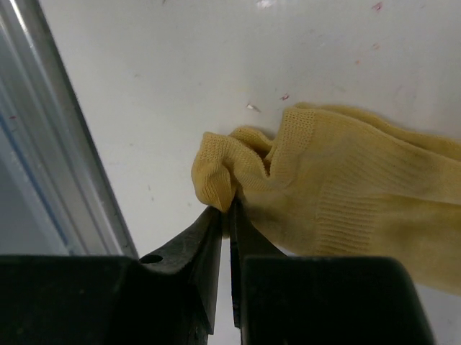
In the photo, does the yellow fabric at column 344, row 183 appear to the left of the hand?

No

